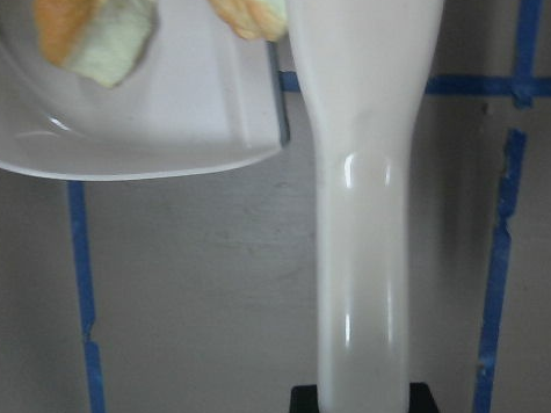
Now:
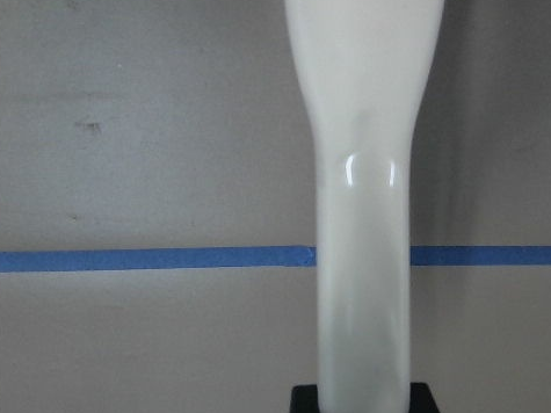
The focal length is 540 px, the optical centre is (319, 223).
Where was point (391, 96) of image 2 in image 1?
moved
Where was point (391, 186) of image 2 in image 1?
moved
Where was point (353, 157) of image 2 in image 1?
moved
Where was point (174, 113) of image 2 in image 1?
out of view
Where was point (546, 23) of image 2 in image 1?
out of view
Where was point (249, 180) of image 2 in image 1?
out of view
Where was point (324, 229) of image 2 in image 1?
moved
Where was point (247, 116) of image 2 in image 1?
out of view
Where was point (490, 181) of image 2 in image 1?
out of view
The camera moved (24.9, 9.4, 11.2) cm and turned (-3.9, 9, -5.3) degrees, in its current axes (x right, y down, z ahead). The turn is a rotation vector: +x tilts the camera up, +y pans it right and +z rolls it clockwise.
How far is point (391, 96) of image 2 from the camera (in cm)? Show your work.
Match in image 1: it moved, so can't triangulate
Estimated depth: about 12.7 cm
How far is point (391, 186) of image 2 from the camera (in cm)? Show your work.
Match in image 1: it moved, so can't triangulate
Estimated depth: about 12.9 cm
